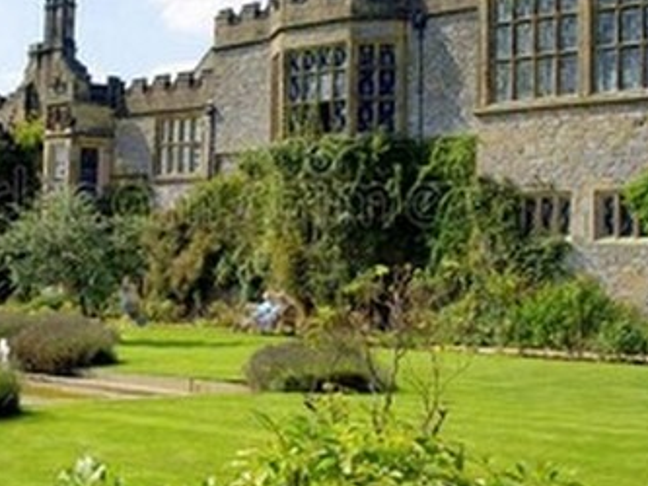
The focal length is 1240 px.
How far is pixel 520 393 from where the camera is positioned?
1569cm

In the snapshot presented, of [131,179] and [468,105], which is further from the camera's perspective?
[131,179]

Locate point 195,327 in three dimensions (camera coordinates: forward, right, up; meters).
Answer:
(31.06, -3.22, -2.12)

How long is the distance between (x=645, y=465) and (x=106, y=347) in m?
11.2

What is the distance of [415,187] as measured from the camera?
2859 centimetres

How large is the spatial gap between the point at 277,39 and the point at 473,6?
5.82m

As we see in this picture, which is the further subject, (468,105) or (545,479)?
(468,105)

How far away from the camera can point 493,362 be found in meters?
21.2

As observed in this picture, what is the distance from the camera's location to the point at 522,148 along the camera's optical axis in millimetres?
26261

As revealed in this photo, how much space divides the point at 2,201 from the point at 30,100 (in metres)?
3.89

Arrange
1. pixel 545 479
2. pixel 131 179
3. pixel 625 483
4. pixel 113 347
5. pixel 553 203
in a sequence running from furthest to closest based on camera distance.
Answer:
pixel 131 179 → pixel 553 203 → pixel 113 347 → pixel 625 483 → pixel 545 479

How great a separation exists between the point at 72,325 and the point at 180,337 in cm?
782

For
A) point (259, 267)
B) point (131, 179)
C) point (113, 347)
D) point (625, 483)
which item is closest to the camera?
point (625, 483)

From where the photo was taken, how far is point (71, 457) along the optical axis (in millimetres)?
9800

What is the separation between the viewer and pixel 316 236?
29687mm

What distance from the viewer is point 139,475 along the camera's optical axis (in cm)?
883

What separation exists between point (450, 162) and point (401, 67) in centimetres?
305

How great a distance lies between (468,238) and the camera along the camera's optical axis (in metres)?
26.9

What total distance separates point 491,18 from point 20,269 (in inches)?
465

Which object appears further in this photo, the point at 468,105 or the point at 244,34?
the point at 244,34

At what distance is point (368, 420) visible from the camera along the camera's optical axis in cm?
404

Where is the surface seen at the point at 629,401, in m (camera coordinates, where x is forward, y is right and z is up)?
(14.91, 3.55, -1.84)

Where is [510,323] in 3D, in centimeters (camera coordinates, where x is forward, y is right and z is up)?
(2500, 368, -159)
